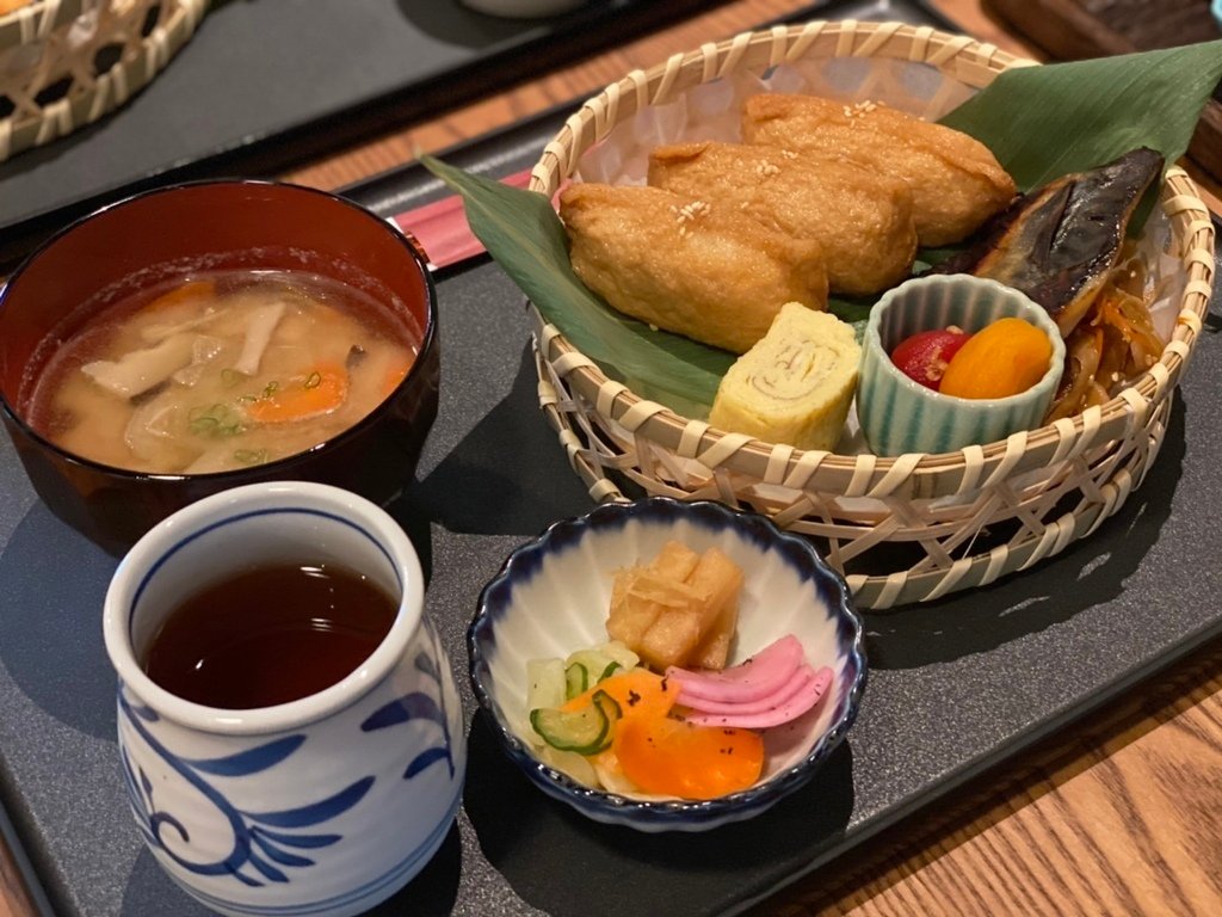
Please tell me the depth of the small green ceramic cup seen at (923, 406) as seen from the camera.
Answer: 50.0 centimetres
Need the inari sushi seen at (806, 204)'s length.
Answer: 8.6 centimetres
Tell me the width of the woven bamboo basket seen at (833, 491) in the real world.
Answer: 18.3 centimetres
